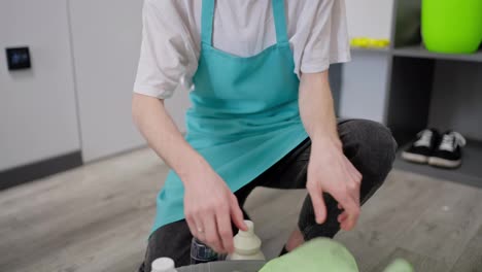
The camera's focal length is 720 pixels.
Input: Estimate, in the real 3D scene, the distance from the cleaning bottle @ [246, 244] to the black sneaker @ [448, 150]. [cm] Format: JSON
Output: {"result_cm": 126.1}
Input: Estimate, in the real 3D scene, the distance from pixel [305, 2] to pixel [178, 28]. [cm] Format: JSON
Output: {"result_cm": 31.8}
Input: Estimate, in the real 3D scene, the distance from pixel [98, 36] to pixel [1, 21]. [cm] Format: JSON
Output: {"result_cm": 39.8}
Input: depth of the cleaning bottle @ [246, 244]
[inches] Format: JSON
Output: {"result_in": 65.0}
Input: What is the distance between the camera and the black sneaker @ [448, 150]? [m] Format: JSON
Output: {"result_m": 2.647}
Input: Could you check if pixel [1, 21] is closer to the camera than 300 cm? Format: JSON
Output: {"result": true}
